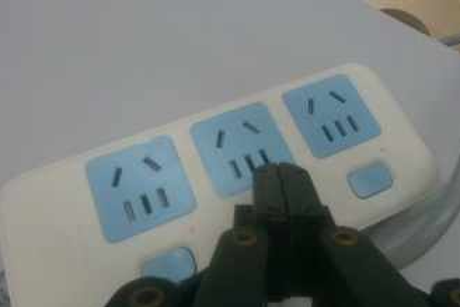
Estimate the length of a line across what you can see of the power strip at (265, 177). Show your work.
Actual size ≈ 16.3 cm
Opposite edges: (7, 271), (410, 125)
Apparent size = √((410 - 7)² + (271 - 125)²) = 429 px
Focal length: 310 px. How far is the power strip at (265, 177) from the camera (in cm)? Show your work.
Distance from the camera = focal length × actual size / apparent size = 310 × 16.3 / 429 = 11.8 cm
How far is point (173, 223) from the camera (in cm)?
11.0
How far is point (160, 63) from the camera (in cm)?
17.1
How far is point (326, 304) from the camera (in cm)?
6.9
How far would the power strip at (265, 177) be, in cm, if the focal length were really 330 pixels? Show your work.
Distance from the camera = focal length × actual size / apparent size = 330 × 16.3 / 429 = 12.5 cm
